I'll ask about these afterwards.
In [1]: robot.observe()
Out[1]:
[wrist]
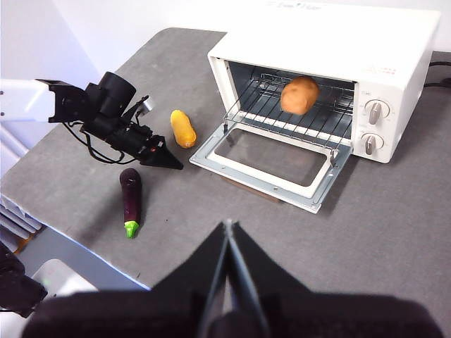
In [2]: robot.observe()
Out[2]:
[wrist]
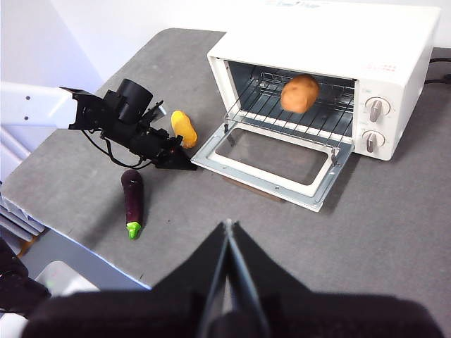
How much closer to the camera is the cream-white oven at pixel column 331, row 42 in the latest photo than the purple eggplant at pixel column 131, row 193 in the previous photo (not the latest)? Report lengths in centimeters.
12.9cm
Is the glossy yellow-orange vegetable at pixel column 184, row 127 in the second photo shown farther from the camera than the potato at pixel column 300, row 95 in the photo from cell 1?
yep
